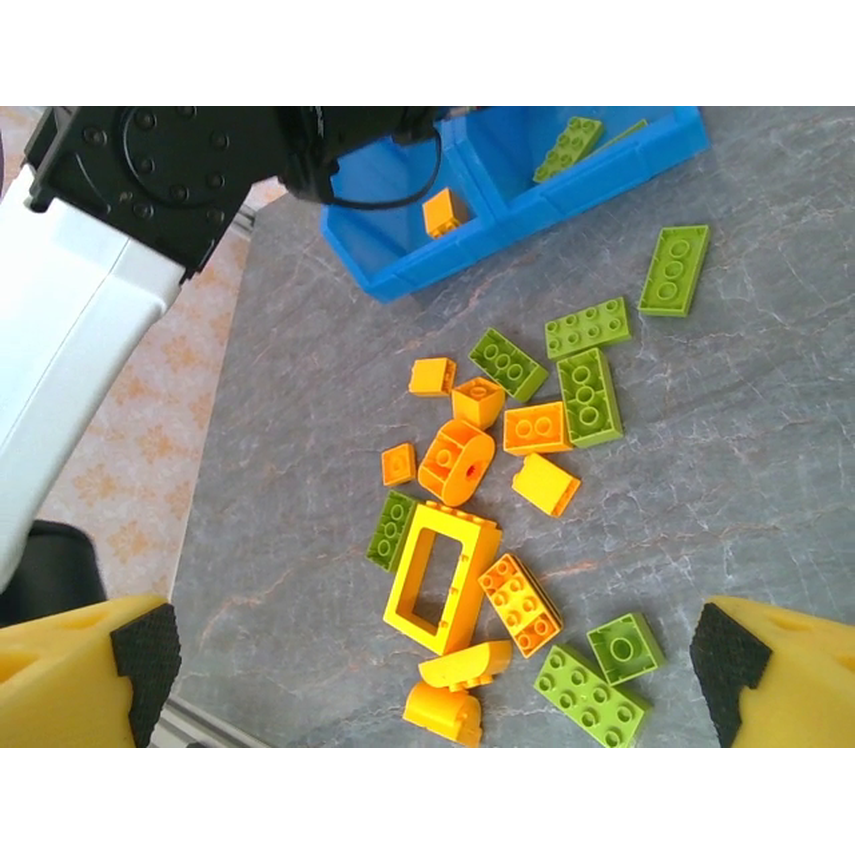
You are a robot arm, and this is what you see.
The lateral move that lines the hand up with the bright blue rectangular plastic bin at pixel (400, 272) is 0.031 metres left.
